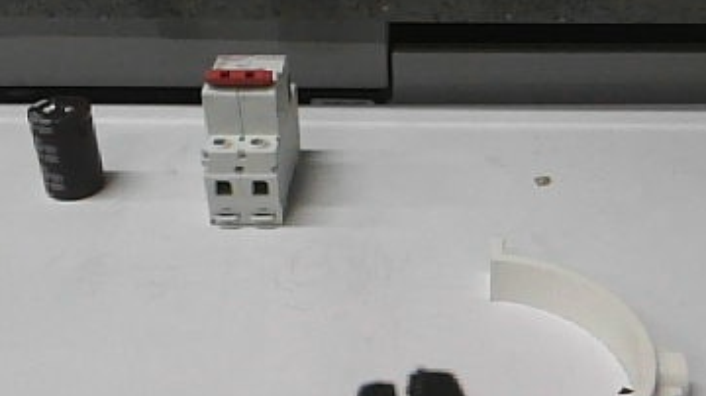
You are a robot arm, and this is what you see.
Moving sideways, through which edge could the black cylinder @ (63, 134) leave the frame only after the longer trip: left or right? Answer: Right.
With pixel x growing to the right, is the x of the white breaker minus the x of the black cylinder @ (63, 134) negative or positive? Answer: Positive.
